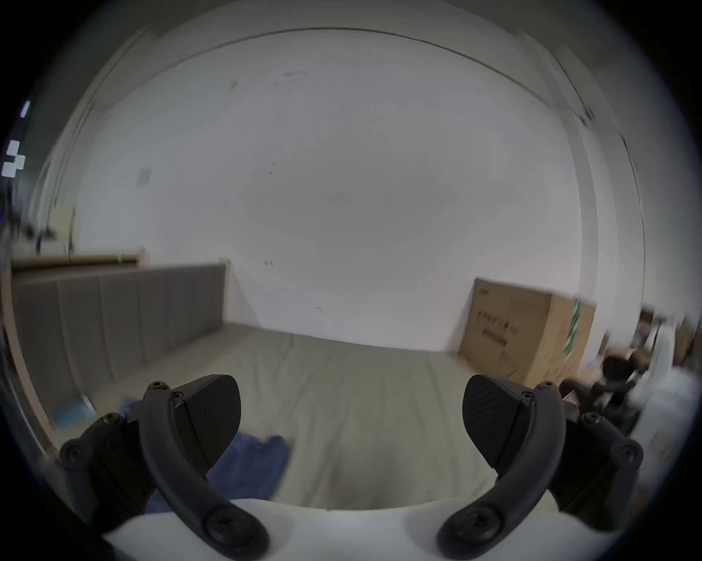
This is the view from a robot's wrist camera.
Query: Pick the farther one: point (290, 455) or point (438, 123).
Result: point (438, 123)
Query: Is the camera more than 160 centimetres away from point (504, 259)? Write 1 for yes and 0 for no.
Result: 0
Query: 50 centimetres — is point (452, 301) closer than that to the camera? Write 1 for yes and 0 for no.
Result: 0
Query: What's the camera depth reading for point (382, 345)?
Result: 118.2 centimetres
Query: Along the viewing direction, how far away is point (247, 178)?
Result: 106.6 centimetres
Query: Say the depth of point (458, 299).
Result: 117.9 centimetres
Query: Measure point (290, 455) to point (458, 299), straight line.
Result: 118.7 centimetres
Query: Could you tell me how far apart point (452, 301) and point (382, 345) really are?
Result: 50.4 centimetres
